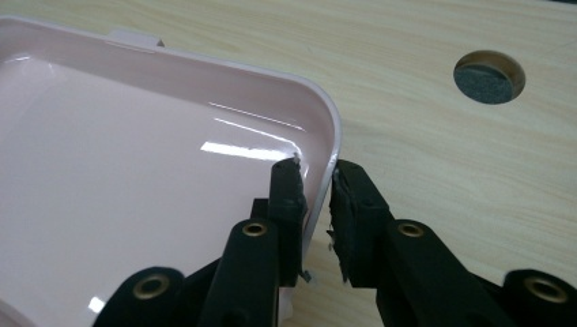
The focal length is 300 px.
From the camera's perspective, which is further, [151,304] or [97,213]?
[97,213]

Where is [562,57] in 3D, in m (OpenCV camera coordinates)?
(0.209, -0.080, 0.224)

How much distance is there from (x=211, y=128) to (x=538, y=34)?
264 millimetres

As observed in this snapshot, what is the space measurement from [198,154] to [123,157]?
0.051 meters

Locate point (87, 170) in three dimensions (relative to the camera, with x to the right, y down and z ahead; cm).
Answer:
(-12.9, 0.5, 18.9)

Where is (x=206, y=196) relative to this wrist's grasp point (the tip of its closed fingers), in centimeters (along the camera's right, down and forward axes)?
(-5.7, 1.3, 6.0)

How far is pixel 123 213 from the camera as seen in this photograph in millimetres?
176

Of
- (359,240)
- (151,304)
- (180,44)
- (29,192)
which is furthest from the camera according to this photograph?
(180,44)

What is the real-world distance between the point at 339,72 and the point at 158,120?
148mm

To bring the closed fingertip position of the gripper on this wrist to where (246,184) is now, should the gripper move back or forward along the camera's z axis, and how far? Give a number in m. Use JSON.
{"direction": "forward", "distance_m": 0.060}

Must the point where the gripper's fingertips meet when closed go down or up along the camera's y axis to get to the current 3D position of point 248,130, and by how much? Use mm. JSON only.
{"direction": "up", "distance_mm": 27}

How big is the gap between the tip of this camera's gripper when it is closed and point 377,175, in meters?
0.116

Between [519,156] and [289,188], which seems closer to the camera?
[289,188]

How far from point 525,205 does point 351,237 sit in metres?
0.178

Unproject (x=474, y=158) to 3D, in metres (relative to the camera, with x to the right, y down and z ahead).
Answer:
(0.132, -0.003, 0.208)

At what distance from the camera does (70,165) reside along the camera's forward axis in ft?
0.630

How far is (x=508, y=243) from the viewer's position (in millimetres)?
186

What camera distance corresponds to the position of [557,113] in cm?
21.0

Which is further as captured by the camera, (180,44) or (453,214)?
(180,44)

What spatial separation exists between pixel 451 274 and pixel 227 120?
15.6 centimetres

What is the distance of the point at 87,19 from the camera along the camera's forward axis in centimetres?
31.8

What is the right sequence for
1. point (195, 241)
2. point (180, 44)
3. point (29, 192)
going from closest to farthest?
point (195, 241) → point (29, 192) → point (180, 44)

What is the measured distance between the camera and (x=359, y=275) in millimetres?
81

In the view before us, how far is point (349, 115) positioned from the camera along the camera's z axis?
234mm

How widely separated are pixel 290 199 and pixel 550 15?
0.292 m

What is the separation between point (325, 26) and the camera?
268 mm

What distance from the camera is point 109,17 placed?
0.315m
